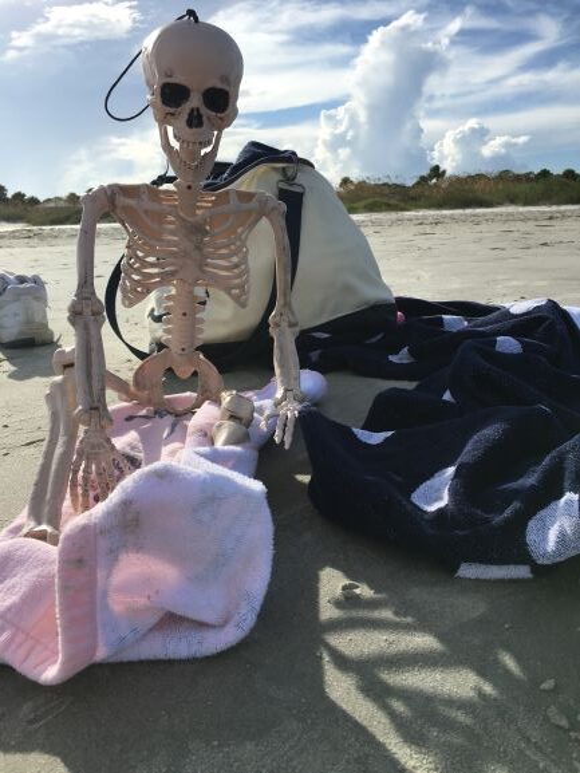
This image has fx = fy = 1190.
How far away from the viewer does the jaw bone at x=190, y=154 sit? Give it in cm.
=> 88.7 centimetres or so.
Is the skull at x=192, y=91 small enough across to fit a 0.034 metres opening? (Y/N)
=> N
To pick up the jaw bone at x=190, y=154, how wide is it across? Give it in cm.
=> 4.2 centimetres, roughly.
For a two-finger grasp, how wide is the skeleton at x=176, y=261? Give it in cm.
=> 16.7 centimetres wide.
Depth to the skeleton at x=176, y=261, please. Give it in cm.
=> 94.2 centimetres from the camera.
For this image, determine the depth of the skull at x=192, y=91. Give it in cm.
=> About 86.6 centimetres.
